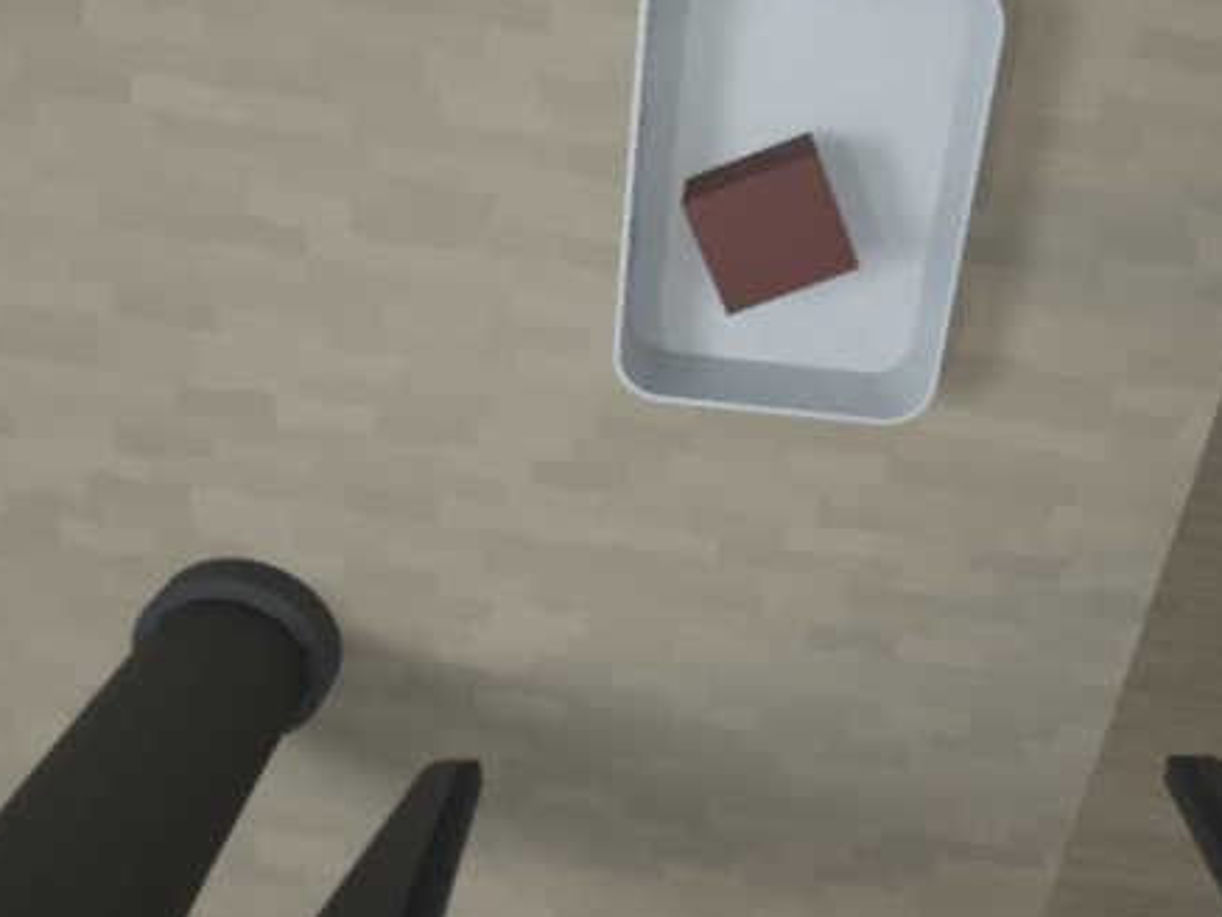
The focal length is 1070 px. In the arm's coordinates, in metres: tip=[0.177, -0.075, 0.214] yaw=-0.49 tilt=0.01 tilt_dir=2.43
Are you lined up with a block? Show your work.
Block: pixel (767, 225)
Where the gripper would land: (767, 220)
Gap right in the picture ≈ 0.000 m
Gap up in the picture ≈ -0.001 m
Picture right, in the arm's axes = (cos(yaw), sin(yaw)) = (cos(-0.49), sin(-0.49)) = (0.882, -0.471)
Picture up, in the arm's axes = (-sin(yaw), cos(yaw)) = (0.471, 0.882)
Move = gap right · picture right + gap up · picture up = 0.000 · (0.882, -0.471) + (-0.001) · (0.471, 0.882) = (0.000, -0.001) m
New position = tip + move = (0.177, -0.075) + (0.000, -0.001) = (0.177, -0.076) m
Distance to move = √(0.000² + (-0.001)²) = 0.001 m
Lined up (within 0.02 m)? 0.001 < 0.02, so yes
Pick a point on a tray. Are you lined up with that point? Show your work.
Tray: pixel (879, 143)
Where the gripper would land: (767, 220)
Gap right in the picture ≈ 0.044 m
Gap up in the picture ≈ 0.019 m
Picture right, in the arm's axes = (cos(yaw), sin(yaw)) = (cos(-0.49), sin(-0.49)) = (0.882, -0.471)
Picture up, in the arm's axes = (-sin(yaw), cos(yaw)) = (0.471, 0.882)
Move = gap right · picture right + gap up · picture up = 0.044 · (0.882, -0.471) + 0.019 · (0.471, 0.882) = (0.048, -0.004) m
New position = tip + move = (0.177, -0.075) + (0.048, -0.004) = (0.225, -0.079) m
Distance to move = √(0.048² + (-0.004)²) = 0.048 m
Lined up (within 0.02 m)? 0.048 ≥ 0.02, so no
